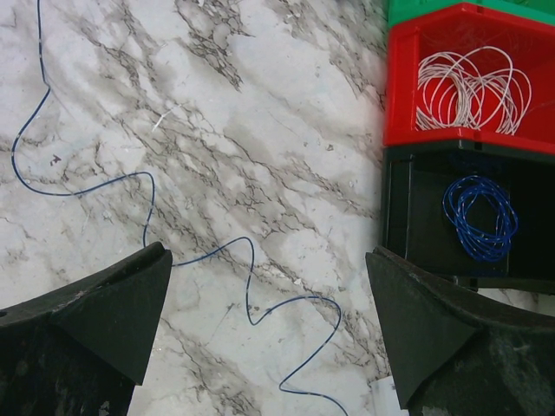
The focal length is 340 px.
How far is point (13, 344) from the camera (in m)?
0.064
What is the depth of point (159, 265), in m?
0.140
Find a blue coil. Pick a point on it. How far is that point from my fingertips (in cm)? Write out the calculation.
Where the fingertips would meet: pixel (266, 255), depth ≈ 14.9 cm
Blue coil: pixel (484, 246), depth ≈ 34.8 cm
Forward = object depth - fingertip depth = 34.8 - 14.9 = 19.9 cm
Right of the fingertips ≈ 21.6 cm
Down from the fingertips ≈ 1.8 cm
Total distance = √(forward² + right² + down²) = √(19.9² + 21.6² + 1.8²) = 29.4 cm
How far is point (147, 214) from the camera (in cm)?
29.5
